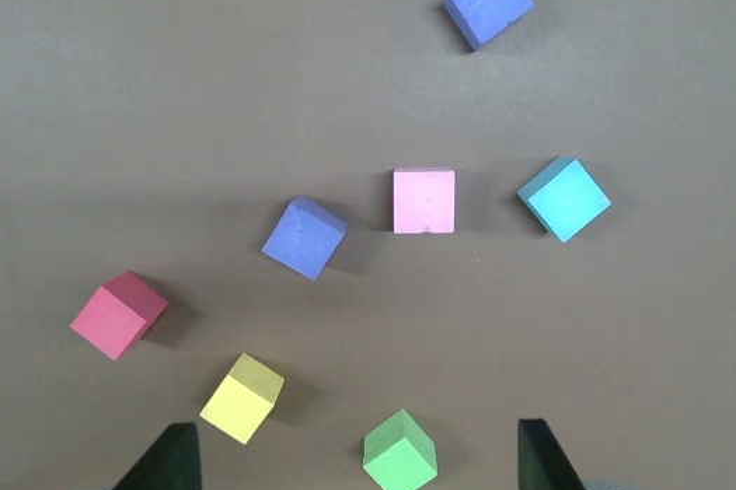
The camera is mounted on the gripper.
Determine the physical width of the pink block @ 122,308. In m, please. 0.077 m
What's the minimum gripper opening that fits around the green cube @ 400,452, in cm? 7.7 cm
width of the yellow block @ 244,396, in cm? 5.8 cm
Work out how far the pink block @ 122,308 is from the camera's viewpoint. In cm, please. 55.4 cm
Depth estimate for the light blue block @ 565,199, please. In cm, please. 52.9 cm
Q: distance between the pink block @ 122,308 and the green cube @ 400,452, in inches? 13.0 in
